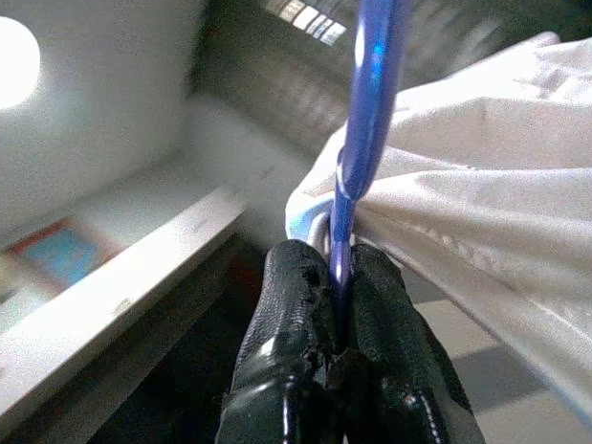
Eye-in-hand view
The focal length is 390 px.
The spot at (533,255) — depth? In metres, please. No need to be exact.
0.09
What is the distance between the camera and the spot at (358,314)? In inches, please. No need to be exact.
3
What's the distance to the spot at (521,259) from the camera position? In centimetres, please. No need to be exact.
9
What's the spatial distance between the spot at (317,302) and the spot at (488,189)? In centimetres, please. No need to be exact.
6
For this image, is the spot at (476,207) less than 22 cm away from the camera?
Yes
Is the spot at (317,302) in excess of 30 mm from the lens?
Yes
